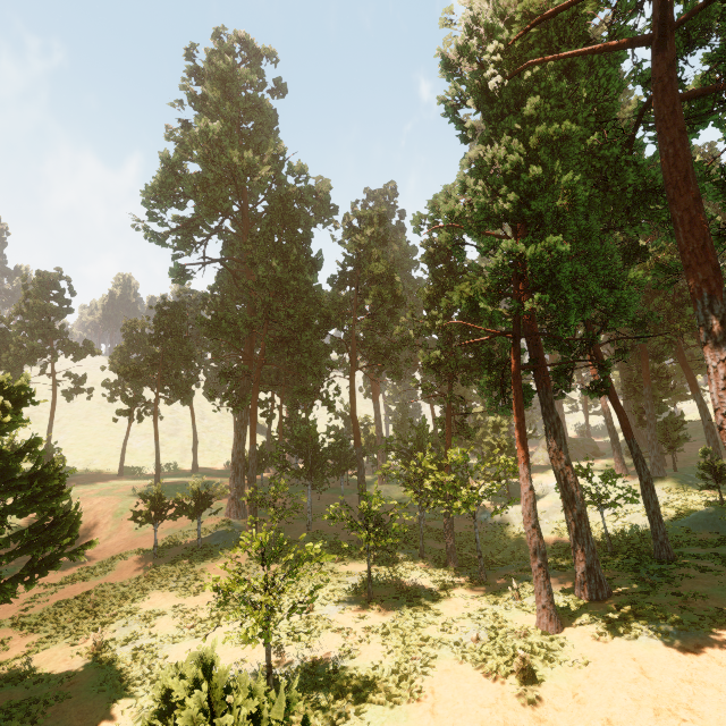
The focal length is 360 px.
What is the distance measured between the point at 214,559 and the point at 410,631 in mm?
15854

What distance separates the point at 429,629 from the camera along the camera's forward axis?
15.1 metres

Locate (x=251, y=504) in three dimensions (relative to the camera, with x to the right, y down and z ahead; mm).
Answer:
(-8643, 10924, 28078)

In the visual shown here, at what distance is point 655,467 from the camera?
1229 inches

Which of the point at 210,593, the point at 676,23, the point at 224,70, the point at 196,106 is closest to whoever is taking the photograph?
the point at 676,23

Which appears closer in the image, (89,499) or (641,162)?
(641,162)

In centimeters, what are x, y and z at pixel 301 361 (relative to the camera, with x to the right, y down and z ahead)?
(-509, -14, 2986)

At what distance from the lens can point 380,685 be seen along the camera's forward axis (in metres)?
11.9

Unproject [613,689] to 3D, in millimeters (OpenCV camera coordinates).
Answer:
(7165, 9342, 10398)

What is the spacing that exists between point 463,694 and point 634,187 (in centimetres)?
2151

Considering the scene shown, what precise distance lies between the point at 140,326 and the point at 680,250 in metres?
63.7

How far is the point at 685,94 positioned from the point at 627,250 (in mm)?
9199

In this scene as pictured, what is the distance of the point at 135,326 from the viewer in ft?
187

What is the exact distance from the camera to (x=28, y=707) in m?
12.1

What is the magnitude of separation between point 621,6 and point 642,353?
26.6 meters

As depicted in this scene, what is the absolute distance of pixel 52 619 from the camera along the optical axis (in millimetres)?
19516

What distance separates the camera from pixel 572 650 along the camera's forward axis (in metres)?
12.6

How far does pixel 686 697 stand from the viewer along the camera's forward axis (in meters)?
9.77

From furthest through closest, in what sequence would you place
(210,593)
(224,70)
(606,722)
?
(224,70)
(210,593)
(606,722)

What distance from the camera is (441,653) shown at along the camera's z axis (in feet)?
43.4

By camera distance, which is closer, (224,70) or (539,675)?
(539,675)

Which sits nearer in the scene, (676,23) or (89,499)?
(676,23)

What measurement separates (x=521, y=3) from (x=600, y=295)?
1395 centimetres
